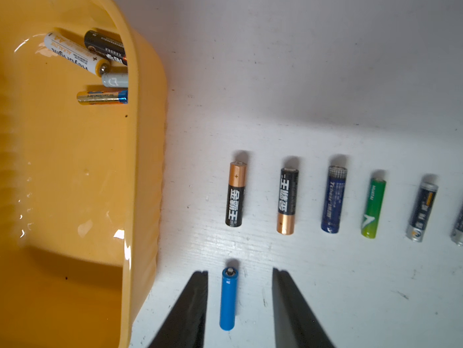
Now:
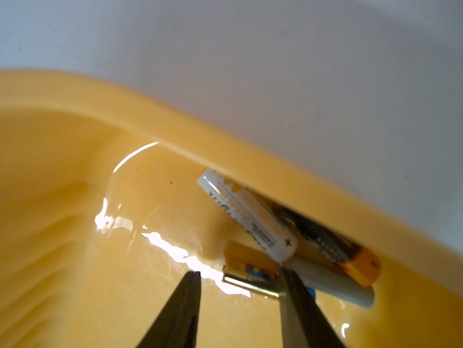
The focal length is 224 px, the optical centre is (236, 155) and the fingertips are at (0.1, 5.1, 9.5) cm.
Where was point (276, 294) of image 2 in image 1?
[108, 99]
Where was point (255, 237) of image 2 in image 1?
[78, 62]
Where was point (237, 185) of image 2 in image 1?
[61, 38]
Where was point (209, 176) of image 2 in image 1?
[48, 39]
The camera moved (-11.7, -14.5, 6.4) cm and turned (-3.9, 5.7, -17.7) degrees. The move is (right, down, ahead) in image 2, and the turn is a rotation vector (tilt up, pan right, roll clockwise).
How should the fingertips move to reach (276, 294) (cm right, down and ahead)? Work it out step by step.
Match in image 1: (108, 99)
Lens distortion: small
Without the rotation = (108, 99) rotated by (3.9, -5.7, 17.7) degrees = (101, 35)
Shift in y = 35 − 294 = -259 px
Pixels from centre = 35 − 155 = -120 px
Depth = (focal length × move down − pixels from centre × move ahead) ÷ shift = (224 × (-14.5) − (-120) × 6.4) ÷ (-259) = (-3248 − (-768)) ÷ (-259) = -2480 ÷ (-259) = 9.6 cm
Right of the camera ≈ 1.7 cm
Down from the camera ≈ 5.5 cm
Offset = (right, down, depth) − fingertips = (1.7, 5.5, 9.6) − (0.1, 5.1, 9.5) = (1.6, 0.4, 0.1) cm
If I closed now, would that point be between the fingertips? yes
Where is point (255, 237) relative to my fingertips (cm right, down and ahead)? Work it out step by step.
Match in image 1: (78, 62)
Lens distortion: small
Without the rotation = (78, 62) rotated by (3.9, -5.7, 17.7) degrees = (79, -17)
Shift in y = -17 − 237 = -254 px
Pixels from centre = -17 − 155 = -172 px
Depth = (focal length × move down − pixels from centre × move ahead) ÷ shift = (224 × (-14.5) − (-172) × 6.4) ÷ (-254) = (-3248 − (-1100.8)) ÷ (-254) = -2147.2 ÷ (-254) = 8.5 cm
Right of the camera ≈ 0.7 cm
Down from the camera ≈ 2.9 cm
Offset = (right, down, depth) − fingertips = (0.7, 2.9, 8.5) − (0.1, 5.1, 9.5) = (0.6, -2.2, -1.0) cm
If I closed now, would that point be between the fingertips? no
